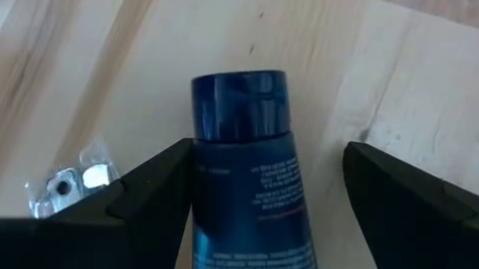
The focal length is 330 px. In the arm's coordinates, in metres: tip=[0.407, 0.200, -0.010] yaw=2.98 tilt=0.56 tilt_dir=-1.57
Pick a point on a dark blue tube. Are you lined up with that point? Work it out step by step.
Dark blue tube: at (244, 166)
Where the gripper would land: (270, 151)
Offset right in the picture ≈ -0.006 m
Offset up in the picture ≈ -0.004 m
Picture right, in the arm's axes = (cos(yaw), sin(yaw)) = (cos(2.98), sin(2.98)) = (-0.987, 0.161)
Picture up, in the arm's axes = (-sin(yaw), cos(yaw)) = (-0.161, -0.987)
Move = offset right × picture right + offset up × picture up = -0.006 × (-0.987, 0.161) + (-0.004) × (-0.161, -0.987) = (0.007, 0.003) m
Target = tip + move = (0.407, 0.200) + (0.007, 0.003) = (0.414, 0.203) m
Distance to move = √(0.007² + 0.003²) = 0.008 m
Lined up (within 0.02 m)? 0.008 < 0.02, so yes
